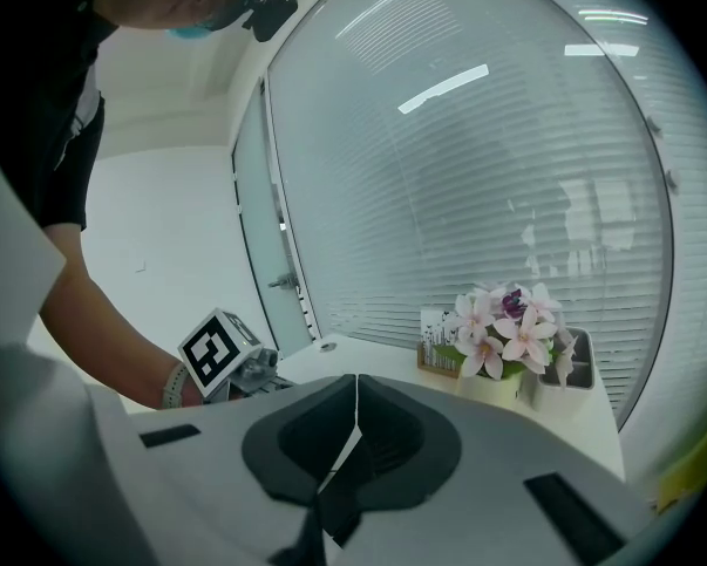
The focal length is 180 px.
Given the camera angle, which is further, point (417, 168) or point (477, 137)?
point (417, 168)

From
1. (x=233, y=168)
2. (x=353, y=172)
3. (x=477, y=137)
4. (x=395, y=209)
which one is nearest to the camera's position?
(x=477, y=137)

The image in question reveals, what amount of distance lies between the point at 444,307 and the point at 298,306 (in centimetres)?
68.7

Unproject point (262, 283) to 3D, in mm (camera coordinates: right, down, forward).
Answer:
(-712, -1, 1297)

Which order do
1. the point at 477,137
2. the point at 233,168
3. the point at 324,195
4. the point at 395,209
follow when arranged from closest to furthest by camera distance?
the point at 477,137
the point at 395,209
the point at 324,195
the point at 233,168

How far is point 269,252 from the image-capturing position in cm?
100.2

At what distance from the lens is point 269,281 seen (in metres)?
1.14

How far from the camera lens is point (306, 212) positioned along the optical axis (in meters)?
0.66

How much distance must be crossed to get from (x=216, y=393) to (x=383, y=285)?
0.44 m

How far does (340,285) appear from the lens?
2.063 ft

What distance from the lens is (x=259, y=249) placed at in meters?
1.14

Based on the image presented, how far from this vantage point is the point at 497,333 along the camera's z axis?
0.17 m

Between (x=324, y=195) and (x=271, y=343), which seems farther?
(x=271, y=343)

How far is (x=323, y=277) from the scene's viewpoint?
693 millimetres

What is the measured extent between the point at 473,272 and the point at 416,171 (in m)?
0.25

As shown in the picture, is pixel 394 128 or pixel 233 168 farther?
pixel 233 168

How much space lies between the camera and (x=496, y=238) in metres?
0.27

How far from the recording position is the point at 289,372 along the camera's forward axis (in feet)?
1.61

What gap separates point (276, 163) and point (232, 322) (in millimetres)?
852

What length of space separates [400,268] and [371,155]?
31.0 centimetres

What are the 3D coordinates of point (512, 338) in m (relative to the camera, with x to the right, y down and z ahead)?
(0.173, 0.059, 0.149)

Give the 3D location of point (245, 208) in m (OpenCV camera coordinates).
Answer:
(-0.848, -0.592, 1.218)

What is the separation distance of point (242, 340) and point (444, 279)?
385 millimetres
